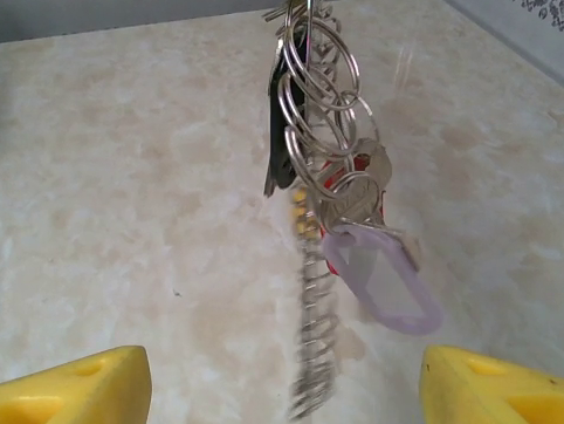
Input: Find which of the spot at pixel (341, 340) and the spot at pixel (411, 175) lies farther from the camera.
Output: The spot at pixel (411, 175).
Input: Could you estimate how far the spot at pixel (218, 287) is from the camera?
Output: 358 mm.
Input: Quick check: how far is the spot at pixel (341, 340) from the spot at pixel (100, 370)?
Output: 272 mm.
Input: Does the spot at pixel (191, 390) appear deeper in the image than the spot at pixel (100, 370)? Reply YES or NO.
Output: YES.
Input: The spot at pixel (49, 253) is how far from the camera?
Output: 371 mm.
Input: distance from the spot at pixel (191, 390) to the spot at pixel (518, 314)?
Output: 251 mm.
